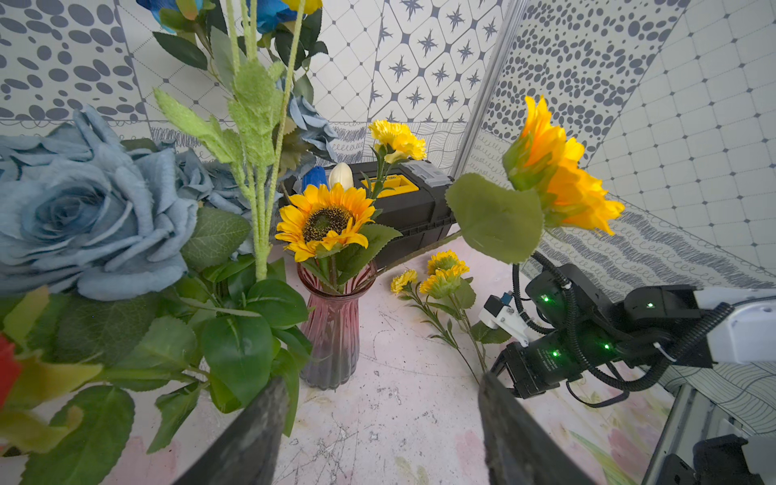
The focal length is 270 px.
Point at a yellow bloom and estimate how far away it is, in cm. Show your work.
Position in the image: (324, 219)
Endpoints: (277, 229), (374, 208)
Span in pixels = √((374 - 277)² + (229 - 208)²) = 99 px
True span ≈ 9.4 cm
Distance = focal length · true span / span in pixels = 270 · 9.4 / 99 = 25.6 cm
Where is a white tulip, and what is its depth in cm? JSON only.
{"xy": [340, 172], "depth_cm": 36.4}
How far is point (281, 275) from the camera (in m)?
0.272
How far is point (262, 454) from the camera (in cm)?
7.9
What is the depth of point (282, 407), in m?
0.092
